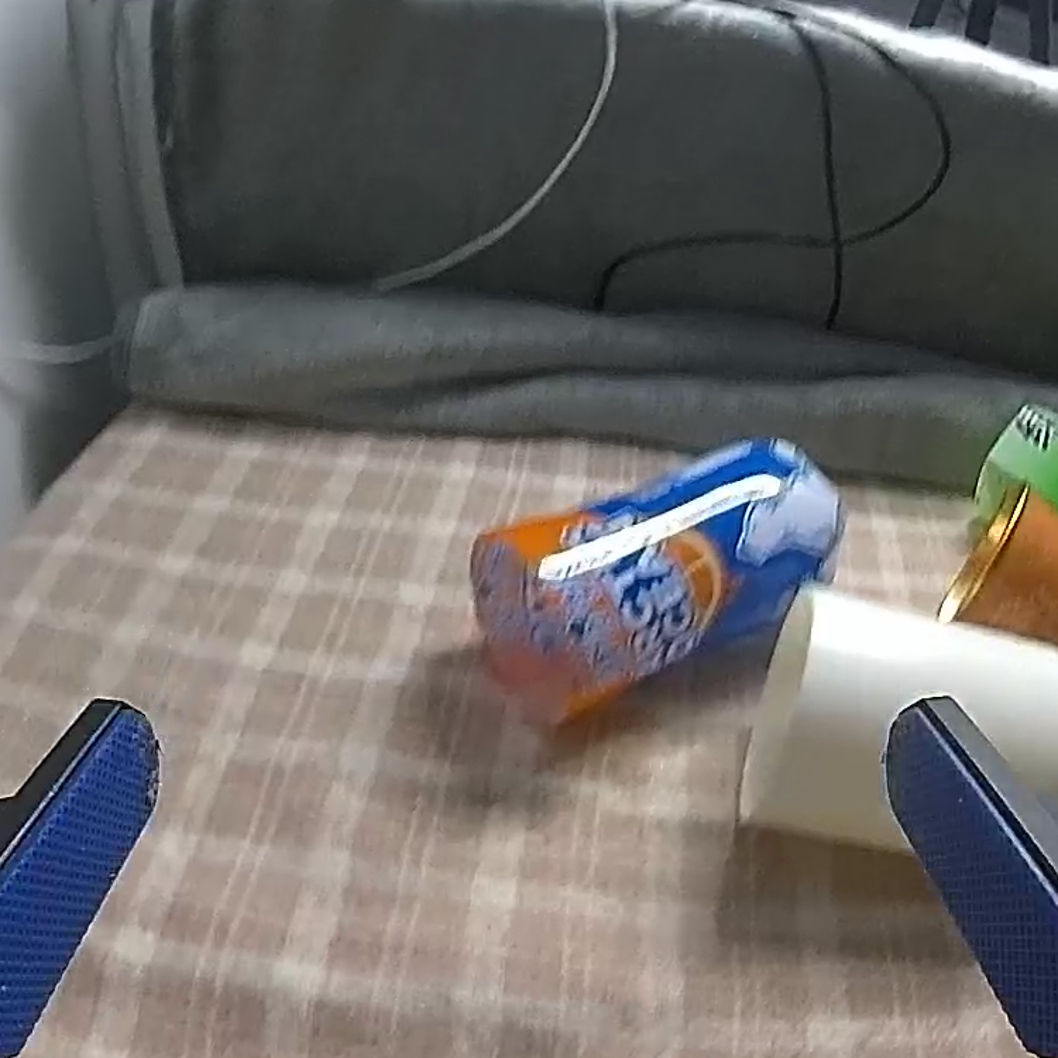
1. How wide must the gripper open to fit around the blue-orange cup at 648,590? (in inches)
2.2
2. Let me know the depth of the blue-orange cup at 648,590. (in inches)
10.0
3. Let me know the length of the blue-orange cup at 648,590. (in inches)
5.1
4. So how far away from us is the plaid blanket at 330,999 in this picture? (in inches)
7.5
